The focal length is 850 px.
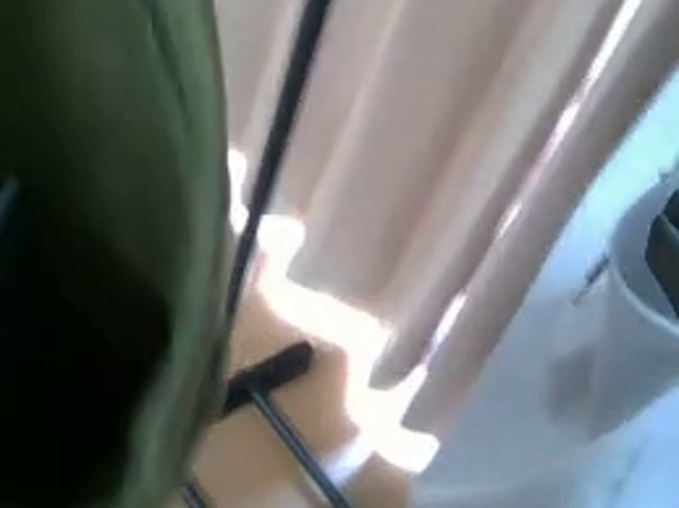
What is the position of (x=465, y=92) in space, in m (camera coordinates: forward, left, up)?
(0.869, -0.125, 0.162)

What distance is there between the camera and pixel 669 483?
1.050ft

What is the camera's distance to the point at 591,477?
1.113ft

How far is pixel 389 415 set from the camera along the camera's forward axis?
117.4 cm

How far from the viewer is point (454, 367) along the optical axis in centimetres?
103.2

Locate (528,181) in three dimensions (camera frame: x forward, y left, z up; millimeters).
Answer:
(855, -185, 71)

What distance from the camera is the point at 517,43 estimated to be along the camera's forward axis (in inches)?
31.63

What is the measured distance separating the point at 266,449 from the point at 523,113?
560 millimetres

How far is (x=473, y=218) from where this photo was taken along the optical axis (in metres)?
0.917

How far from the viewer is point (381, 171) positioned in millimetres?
993

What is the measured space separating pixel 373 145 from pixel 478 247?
6.47 inches

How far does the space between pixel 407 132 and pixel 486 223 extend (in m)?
0.133

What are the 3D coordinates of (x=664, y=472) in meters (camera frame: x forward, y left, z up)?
(0.319, -0.118, -0.080)

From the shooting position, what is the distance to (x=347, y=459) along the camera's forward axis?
3.709ft

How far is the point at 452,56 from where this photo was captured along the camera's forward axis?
851 mm
